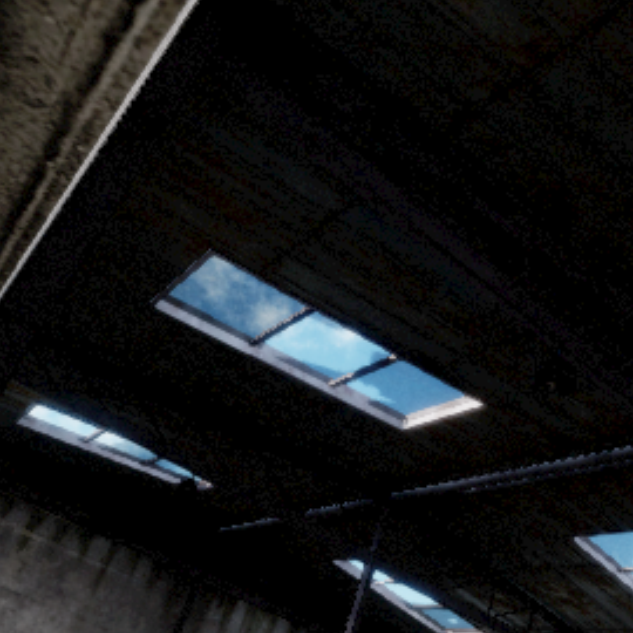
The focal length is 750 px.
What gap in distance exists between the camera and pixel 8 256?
140cm

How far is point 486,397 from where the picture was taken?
1024 centimetres

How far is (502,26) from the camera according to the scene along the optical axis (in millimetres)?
5355

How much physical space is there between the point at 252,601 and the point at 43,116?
21.8 m

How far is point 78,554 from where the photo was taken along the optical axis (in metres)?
19.2

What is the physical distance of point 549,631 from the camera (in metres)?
17.2

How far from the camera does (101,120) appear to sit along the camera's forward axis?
3.33 ft

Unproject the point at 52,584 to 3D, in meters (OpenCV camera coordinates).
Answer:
(-6.46, 6.76, 18.69)

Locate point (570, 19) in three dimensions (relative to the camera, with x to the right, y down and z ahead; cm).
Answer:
(175, -199, 516)

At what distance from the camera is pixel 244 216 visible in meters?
8.08

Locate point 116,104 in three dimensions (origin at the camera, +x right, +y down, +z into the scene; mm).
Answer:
(-243, -256, 980)

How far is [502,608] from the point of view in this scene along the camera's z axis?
1729 cm

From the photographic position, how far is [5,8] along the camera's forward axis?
92cm
